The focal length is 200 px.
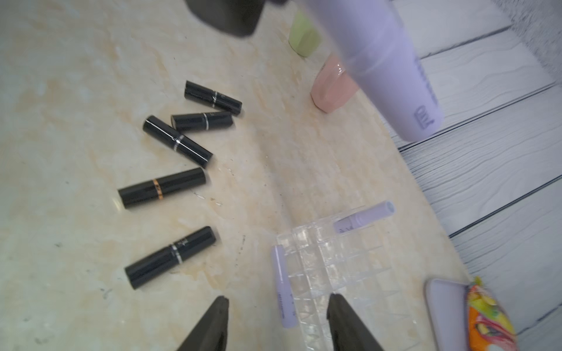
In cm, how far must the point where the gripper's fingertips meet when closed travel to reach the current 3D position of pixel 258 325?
13.5

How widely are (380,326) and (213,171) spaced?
0.963 feet

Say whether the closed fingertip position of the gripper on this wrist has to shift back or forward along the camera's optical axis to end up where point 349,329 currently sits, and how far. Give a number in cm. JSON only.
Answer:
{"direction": "back", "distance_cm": 2.5}

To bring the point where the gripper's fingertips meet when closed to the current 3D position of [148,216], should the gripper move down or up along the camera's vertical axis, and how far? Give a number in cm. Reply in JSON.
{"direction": "up", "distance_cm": 2.4}

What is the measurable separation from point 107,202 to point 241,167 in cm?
13.9

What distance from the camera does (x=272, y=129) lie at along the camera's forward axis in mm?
313

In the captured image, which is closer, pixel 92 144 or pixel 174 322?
pixel 174 322

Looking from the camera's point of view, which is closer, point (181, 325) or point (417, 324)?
point (181, 325)

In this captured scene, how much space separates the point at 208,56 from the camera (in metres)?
0.308

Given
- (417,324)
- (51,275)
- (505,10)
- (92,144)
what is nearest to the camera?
(51,275)

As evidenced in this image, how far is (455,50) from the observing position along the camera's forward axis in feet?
1.331

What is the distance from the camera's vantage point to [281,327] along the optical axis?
0.692 feet

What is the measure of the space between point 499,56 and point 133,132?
615 millimetres

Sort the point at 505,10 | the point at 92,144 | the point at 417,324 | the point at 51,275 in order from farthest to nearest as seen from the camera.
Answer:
1. the point at 505,10
2. the point at 417,324
3. the point at 92,144
4. the point at 51,275

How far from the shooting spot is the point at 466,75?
40.1cm

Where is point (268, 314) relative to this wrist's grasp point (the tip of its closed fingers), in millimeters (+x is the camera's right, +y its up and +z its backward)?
(-11, -76, -114)

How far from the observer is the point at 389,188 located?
40.1 cm

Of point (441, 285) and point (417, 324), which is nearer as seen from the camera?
point (417, 324)

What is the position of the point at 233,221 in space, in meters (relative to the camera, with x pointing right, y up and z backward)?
(-0.053, -0.038, -0.230)

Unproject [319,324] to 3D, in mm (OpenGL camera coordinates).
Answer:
(48, -149, -230)

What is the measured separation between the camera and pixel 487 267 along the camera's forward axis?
0.428 metres

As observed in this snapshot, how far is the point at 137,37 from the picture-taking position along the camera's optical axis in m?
0.263

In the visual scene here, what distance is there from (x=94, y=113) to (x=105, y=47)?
0.306ft

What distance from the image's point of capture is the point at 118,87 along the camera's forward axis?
227mm

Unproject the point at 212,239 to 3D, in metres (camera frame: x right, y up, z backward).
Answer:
(-0.066, -0.048, -0.196)

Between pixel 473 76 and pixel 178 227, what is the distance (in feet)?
1.917

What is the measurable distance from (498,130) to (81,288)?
0.652 m
